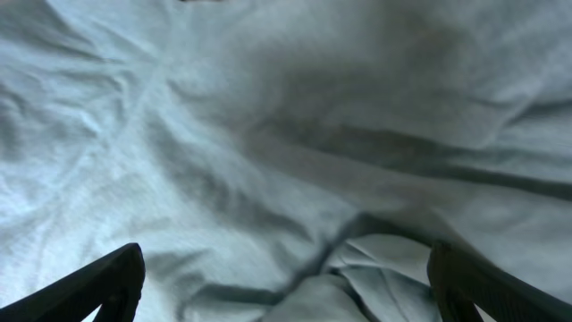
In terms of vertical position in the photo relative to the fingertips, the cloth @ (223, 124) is further up.
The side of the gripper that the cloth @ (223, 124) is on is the left.
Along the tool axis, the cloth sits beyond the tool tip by 9.5 cm.
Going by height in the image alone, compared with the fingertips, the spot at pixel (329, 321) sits lower.
